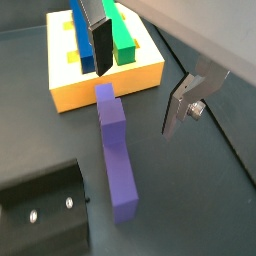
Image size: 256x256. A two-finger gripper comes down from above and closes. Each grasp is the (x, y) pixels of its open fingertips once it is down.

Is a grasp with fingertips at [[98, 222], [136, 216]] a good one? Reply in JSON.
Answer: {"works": false, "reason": "off_balance"}

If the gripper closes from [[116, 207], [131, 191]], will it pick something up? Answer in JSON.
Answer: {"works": false, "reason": "too_narrow"}

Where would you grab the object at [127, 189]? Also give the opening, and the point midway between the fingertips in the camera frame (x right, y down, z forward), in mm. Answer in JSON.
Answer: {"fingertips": [[97, 145], [131, 137]], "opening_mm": 47, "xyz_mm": [-14, 14, 212]}

